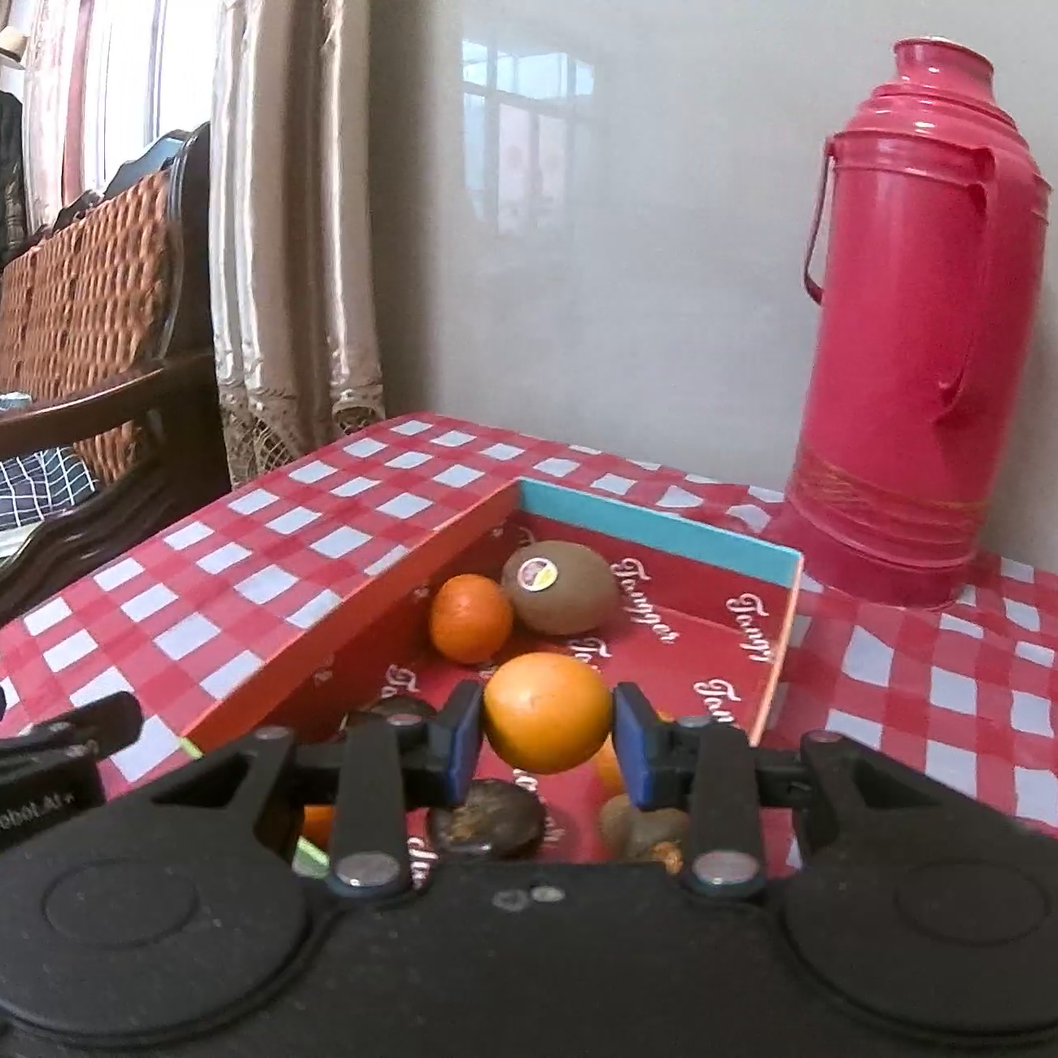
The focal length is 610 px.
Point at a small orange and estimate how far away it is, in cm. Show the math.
Position in the image: (472, 618)
Opposite edges: (460, 662), (481, 576)
Span in the image = √((481 − 460)² + (662 − 576)²) = 89 px
True span ≈ 4.2 cm
Depth = focal length × true span ÷ span in the image = 610 × 4.2 ÷ 89 = 28.8 cm
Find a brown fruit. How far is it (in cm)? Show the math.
Position in the image: (562, 589)
Opposite edges: (514, 607), (609, 567)
Span in the image = √((609 − 514)² + (607 − 567)²) = 103 px
True span ≈ 5.2 cm
Depth = focal length × true span ÷ span in the image = 610 × 5.2 ÷ 103 = 30.8 cm
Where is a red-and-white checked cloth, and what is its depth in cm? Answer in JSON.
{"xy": [1023, 666], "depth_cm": 28.2}
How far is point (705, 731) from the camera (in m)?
0.094
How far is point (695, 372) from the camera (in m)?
0.510
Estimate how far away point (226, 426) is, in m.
0.620
